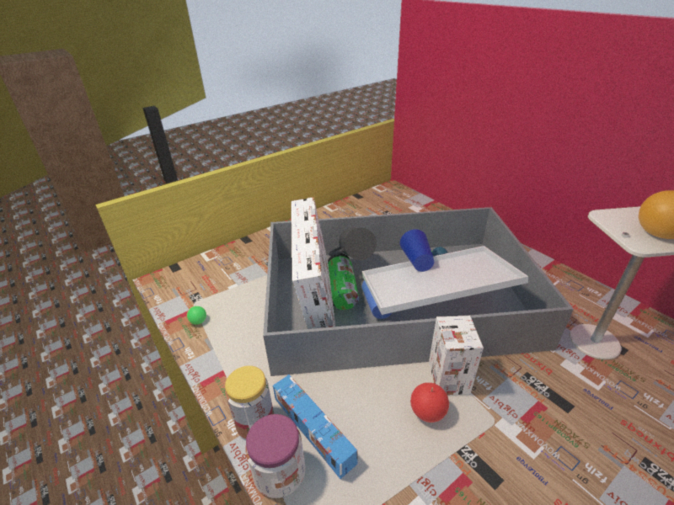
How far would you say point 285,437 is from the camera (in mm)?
609

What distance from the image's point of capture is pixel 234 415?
678mm

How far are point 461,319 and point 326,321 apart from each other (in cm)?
25.6

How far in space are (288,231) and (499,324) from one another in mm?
570

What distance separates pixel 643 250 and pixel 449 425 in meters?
0.434

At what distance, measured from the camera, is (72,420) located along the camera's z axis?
5.827ft

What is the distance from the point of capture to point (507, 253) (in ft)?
3.373

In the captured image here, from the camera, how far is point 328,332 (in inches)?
30.18

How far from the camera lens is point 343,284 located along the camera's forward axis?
946 millimetres

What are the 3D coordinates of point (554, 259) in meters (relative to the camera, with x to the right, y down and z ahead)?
(0.596, 0.020, 1.115)

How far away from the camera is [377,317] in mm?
927

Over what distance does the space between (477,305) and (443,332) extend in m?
0.280

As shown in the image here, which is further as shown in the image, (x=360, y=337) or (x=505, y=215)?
(x=505, y=215)

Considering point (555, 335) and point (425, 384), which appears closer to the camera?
point (425, 384)

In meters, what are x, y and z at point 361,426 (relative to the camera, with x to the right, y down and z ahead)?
(0.043, 0.313, 0.733)

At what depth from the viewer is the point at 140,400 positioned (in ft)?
6.069

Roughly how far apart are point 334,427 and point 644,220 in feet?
2.021

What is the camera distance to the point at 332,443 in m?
0.660

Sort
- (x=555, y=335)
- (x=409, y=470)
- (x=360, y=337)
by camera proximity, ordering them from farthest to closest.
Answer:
1. (x=555, y=335)
2. (x=360, y=337)
3. (x=409, y=470)

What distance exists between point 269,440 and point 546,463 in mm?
458

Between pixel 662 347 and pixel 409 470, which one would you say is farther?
pixel 662 347

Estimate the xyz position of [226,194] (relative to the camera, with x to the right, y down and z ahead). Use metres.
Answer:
(-0.315, -0.164, 1.159)

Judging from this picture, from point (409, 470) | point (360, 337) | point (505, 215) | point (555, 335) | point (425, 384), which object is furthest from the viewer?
point (505, 215)
